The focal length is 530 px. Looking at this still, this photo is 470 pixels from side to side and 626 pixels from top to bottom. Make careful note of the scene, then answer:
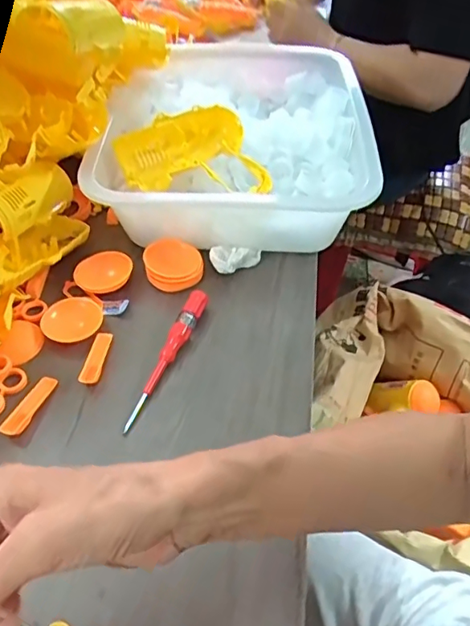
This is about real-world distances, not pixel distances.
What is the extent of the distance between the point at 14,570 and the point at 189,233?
0.39 m

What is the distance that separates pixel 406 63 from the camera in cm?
77.5

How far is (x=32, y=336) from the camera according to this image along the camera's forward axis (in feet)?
1.59

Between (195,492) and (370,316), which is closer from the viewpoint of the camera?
(195,492)

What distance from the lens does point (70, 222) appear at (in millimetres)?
572

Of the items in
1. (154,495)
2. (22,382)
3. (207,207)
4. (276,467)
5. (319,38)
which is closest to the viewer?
(154,495)

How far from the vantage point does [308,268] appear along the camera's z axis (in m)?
0.55

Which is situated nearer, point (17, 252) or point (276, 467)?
point (276, 467)

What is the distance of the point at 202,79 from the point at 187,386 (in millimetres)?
456

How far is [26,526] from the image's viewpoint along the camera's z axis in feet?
0.69

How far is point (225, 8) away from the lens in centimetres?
104.3

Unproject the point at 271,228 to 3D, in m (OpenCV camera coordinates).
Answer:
(0.036, -0.083, 0.526)

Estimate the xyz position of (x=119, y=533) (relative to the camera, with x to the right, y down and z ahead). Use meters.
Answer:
(-0.048, 0.091, 0.216)

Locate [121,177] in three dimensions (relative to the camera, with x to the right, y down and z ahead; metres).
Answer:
(-0.117, -0.139, 0.551)

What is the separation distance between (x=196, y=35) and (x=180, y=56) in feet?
0.96

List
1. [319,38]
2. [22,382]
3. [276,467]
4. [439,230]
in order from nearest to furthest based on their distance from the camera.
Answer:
[276,467] < [22,382] < [319,38] < [439,230]

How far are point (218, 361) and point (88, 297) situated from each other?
0.15m

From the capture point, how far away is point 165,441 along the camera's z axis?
41.6cm

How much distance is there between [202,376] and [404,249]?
2.400 ft

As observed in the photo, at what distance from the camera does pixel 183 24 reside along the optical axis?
0.95 meters

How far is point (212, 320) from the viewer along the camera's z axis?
1.667 ft

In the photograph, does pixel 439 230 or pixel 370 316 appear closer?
pixel 370 316

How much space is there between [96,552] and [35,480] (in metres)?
0.04
